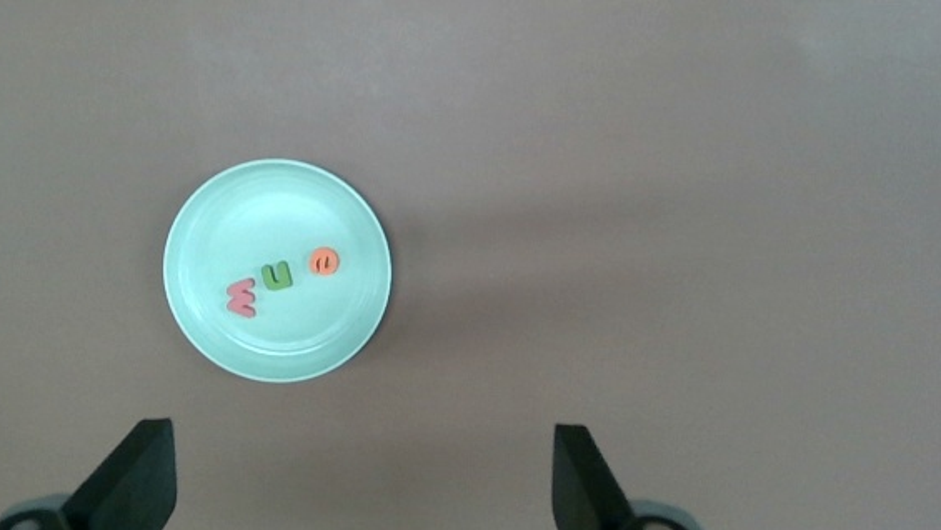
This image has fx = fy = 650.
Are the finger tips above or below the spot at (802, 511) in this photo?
above

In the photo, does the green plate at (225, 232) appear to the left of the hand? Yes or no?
yes

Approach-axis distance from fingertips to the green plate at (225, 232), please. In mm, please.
416 millimetres

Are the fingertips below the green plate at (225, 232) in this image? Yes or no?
yes

